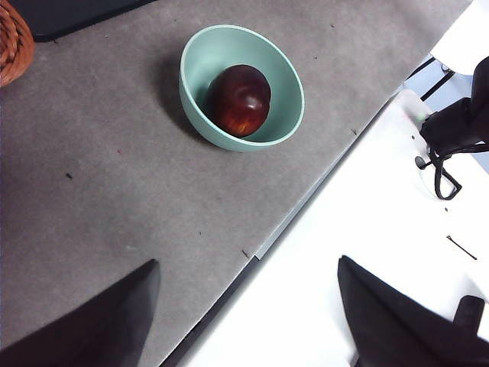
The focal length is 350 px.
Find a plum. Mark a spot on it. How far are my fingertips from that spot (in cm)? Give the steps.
Where the fingertips would meet: pixel (252, 267), depth ≈ 12.3 cm
Plum: pixel (238, 100), depth ≈ 29.9 cm
Ahead = object depth − fingertip depth = 29.9 − 12.3 = 17.6 cm
Right of the fingertips ≈ -1.1 cm
Down from the fingertips ≈ -10.1 cm
Straight-line distance = √(ahead² + right² + down²) = √(17.6² + (-1.1)² + (-10.1)²) = 20.3 cm
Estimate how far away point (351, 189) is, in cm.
40.2
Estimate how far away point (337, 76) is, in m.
0.453
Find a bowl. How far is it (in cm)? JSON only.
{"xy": [197, 62], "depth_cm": 33.1}
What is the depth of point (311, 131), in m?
0.402
